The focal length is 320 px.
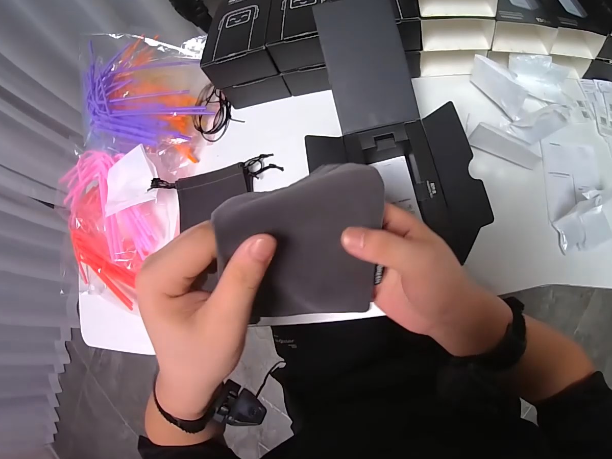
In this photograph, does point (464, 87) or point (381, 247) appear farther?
point (464, 87)

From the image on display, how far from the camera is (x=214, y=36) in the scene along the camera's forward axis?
1.260ft

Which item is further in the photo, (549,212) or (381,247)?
(549,212)

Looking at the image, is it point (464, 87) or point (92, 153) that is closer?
point (464, 87)

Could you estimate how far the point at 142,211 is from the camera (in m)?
0.463

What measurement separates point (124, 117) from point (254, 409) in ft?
1.578

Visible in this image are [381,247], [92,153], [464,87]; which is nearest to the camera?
[381,247]

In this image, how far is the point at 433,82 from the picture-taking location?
410 millimetres

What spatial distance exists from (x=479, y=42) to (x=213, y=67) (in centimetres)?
37.7

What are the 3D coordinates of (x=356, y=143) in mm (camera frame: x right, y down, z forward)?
(59, -103, 360)

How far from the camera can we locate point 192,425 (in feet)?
0.732

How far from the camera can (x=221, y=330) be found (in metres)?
0.164

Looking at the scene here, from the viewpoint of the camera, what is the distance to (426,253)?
20.1 centimetres

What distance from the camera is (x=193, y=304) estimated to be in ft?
0.540

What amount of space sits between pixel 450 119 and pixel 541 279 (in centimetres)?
23.4

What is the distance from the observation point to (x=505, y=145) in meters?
0.318

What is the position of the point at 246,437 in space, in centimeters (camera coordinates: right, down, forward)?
(-27.7, 81.5, 103.9)

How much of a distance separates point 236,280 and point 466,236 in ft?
0.788

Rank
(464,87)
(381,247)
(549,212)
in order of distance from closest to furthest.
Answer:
(381,247) < (549,212) < (464,87)

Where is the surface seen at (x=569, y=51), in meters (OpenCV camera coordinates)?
(0.386, -0.277, 0.291)

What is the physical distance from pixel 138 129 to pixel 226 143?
15.6 centimetres

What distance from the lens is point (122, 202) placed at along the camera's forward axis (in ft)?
1.446

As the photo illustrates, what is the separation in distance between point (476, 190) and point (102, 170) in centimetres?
59.8
